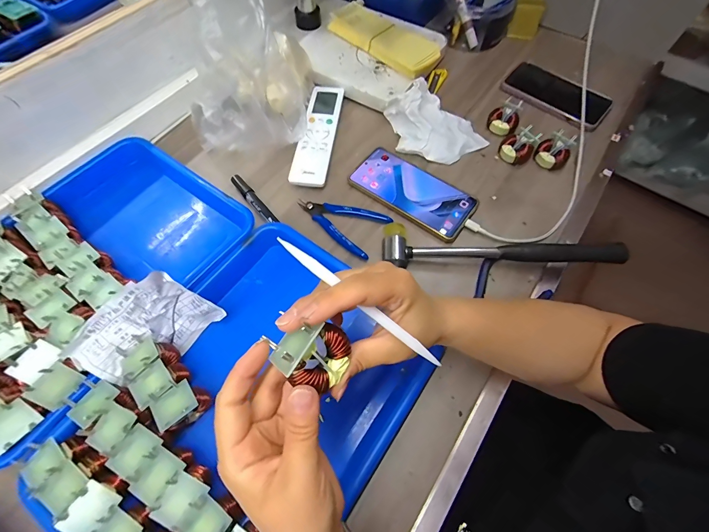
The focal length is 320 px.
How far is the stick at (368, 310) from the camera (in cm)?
20.7
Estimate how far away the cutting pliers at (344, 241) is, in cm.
41.1
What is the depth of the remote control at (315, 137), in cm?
46.8
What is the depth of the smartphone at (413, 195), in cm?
42.7
